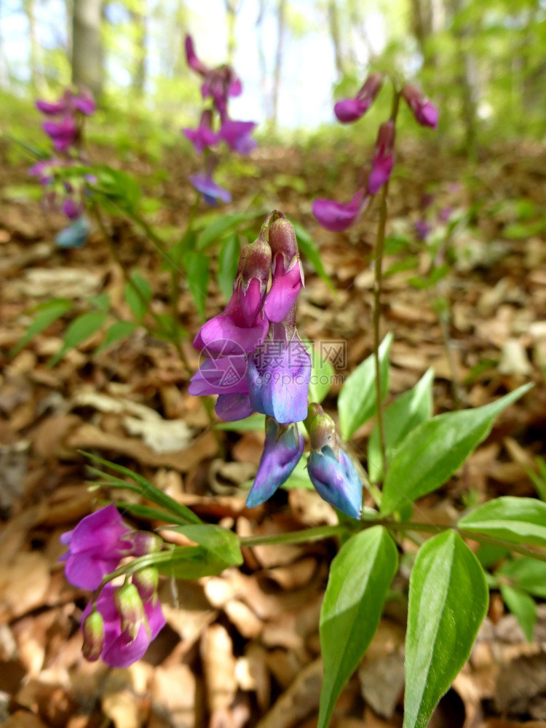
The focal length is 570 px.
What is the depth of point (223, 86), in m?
0.169
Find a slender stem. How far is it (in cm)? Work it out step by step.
Pixel: (378, 288)
Opposite edges: (384, 472), (395, 87)
Size in pixels = √((395 - 384)² + (472 - 87)²) = 385 px
Real size ≈ 8.4 cm
Depth = focal length · real size / size in pixels = 570 · 8.4 / 385 = 12.4 cm
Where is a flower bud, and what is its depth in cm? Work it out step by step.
Pixel: (283, 271)
Opposite edges: (279, 321), (285, 218)
Size in pixels = √((285 - 279)² + (321 - 218)²) = 103 px
Real size ≈ 1.6 cm
Depth = focal length · real size / size in pixels = 570 · 1.6 / 103 = 8.9 cm
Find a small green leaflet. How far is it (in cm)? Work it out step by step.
Pixel: (438, 451)
Opposite edges: (381, 501), (531, 384)
Size in pixels = √((531 - 381)² + (501 - 384)²) = 190 px
Real size ≈ 4.0 cm
Depth = focal length · real size / size in pixels = 570 · 4.0 / 190 = 12.0 cm
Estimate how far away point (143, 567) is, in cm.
9.6
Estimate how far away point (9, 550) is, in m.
0.152
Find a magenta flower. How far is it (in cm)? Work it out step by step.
Pixel: (280, 376)
Opposite edges: (280, 323), (280, 422)
Size in pixels = 422 - 323 = 99 px
Real size ≈ 1.5 cm
Depth = focal length · real size / size in pixels = 570 · 1.5 / 99 = 8.6 cm
